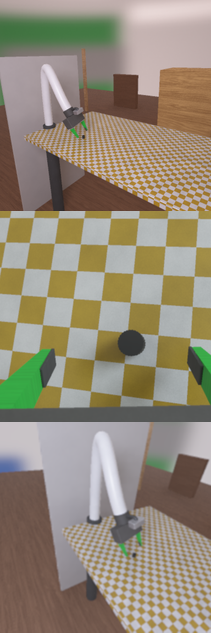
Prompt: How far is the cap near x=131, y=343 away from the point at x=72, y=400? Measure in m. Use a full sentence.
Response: A string stretched from the cap near x=131, y=343 to the point at x=72, y=400 would measure 0.06 m.

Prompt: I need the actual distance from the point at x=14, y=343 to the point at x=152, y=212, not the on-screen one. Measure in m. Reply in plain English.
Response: Straight-line distance, the point at x=14, y=343 to the point at x=152, y=212: 0.15 m.

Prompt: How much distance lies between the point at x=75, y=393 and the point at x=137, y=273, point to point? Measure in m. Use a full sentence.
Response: The distance separating the point at x=75, y=393 and the point at x=137, y=273 is roughly 0.10 m.

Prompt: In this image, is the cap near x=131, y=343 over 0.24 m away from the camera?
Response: no

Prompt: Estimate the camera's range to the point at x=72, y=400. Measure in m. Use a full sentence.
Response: The depth of the point at x=72, y=400 is 0.17 m.

